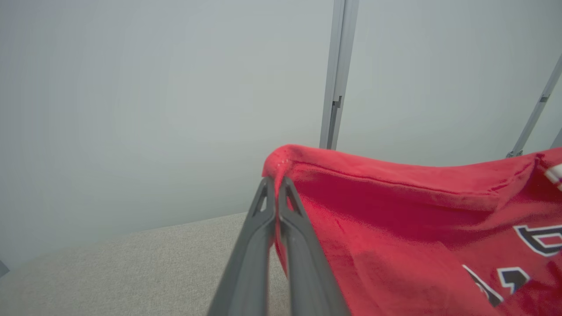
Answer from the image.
Operator: Which lies at the greater depth: the pale metal post at [336, 74] or the surface at [378, 131]?
Robot: the surface at [378, 131]
Operator: the depth at the surface at [310, 123]? Roughly is fine. Write numbers in words.
Robot: six hundred thirty-one millimetres
Operator: Camera-to-surface at [192, 166] range? Roughly is fine. Write numbers in words.
Robot: five hundred eighty-three millimetres
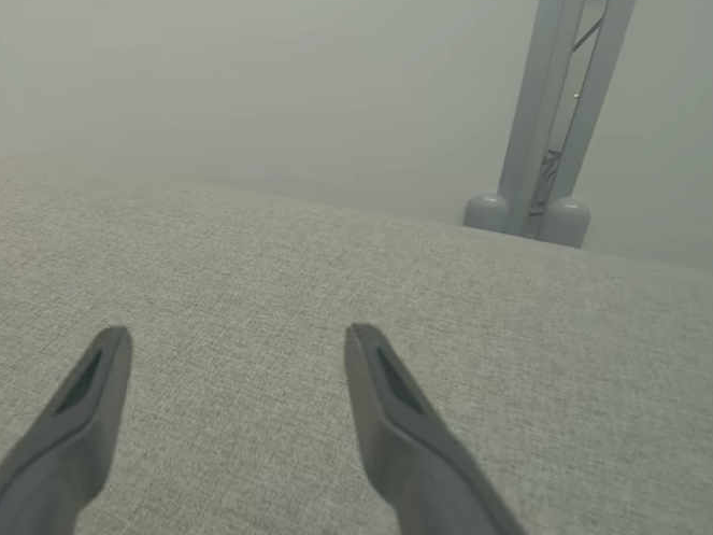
Operator: Which lies at the greater depth: the surface at [294, 176] or the grey metal post at [565, 36]?
Robot: the surface at [294, 176]
Operator: the depth at the surface at [445, 323]? Roughly is fine. Write numbers in words.
Robot: two hundred twenty-six millimetres
Operator: Camera-to-surface at [515, 463] range? Roughly is fine. Write numbers in words.
Robot: one hundred seventy-one millimetres
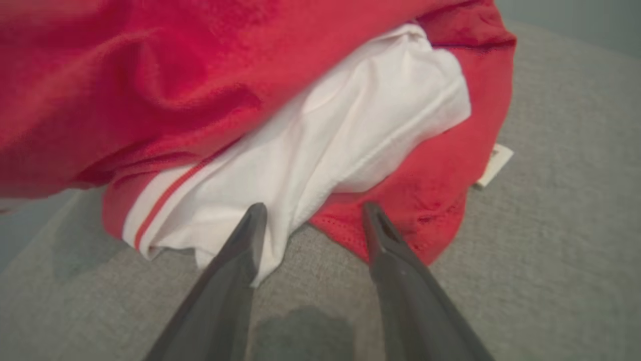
Operator: Which lies at the greater depth: the surface at [193, 329] or the surface at [581, 61]?
Robot: the surface at [581, 61]
Operator: the depth at the surface at [585, 108]? Roughly is fine. Write numbers in words.
Robot: one hundred thirty-one millimetres
Operator: Camera-to-surface at [587, 126] range? Roughly is fine. Write numbers in words.
Robot: one hundred twenty-three millimetres
